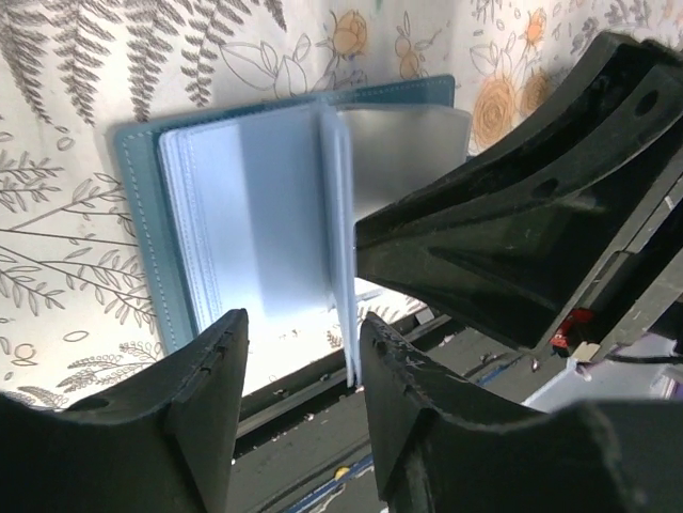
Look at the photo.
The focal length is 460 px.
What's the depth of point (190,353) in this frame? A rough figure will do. ~101 mm.
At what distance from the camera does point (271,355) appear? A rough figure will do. ~221 mm.
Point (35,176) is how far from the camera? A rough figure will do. ~136 mm.
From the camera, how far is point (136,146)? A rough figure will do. ~147 mm.
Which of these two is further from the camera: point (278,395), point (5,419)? Point (278,395).
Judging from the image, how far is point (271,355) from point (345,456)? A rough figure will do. ~105 mm.
